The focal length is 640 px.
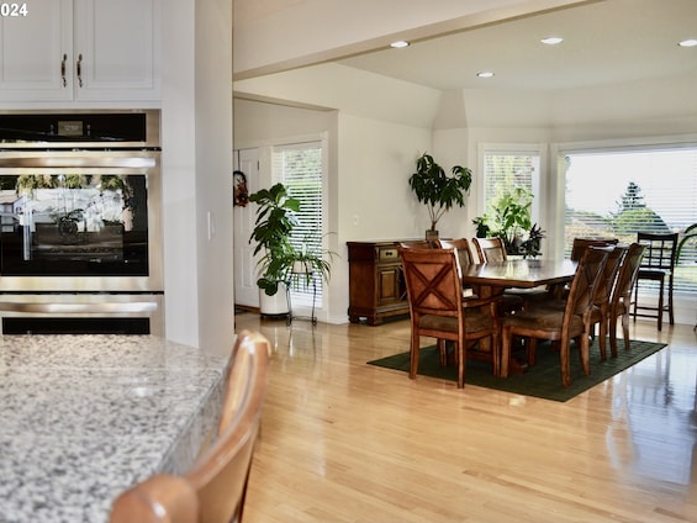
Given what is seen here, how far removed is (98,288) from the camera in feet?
9.49

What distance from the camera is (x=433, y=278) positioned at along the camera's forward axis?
4403mm

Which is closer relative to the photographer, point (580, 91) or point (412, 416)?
point (412, 416)

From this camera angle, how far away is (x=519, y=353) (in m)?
5.49

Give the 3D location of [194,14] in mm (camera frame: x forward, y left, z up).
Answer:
(2768, 663, 1064)

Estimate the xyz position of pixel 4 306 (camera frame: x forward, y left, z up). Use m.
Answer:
(2.92, 1.55, -0.20)

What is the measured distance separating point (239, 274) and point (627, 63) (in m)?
5.02

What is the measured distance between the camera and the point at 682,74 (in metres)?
6.92

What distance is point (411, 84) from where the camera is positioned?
7.41m

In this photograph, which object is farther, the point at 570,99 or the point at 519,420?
the point at 570,99

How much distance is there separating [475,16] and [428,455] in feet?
7.42

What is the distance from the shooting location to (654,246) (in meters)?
7.19

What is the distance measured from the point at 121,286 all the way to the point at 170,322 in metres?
0.27

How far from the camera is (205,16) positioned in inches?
116

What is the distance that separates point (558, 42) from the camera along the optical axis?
5.59 meters

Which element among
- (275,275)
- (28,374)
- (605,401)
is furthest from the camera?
(275,275)

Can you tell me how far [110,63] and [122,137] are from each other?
1.08ft

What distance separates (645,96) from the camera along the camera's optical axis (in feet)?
23.8

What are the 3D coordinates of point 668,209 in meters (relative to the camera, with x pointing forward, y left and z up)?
(7.31, -3.71, 0.61)

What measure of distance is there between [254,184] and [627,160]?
4.52 m

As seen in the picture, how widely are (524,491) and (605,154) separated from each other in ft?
19.8

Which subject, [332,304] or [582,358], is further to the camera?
[332,304]

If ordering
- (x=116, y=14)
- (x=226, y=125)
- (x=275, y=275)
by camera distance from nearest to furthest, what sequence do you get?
(x=116, y=14) → (x=226, y=125) → (x=275, y=275)
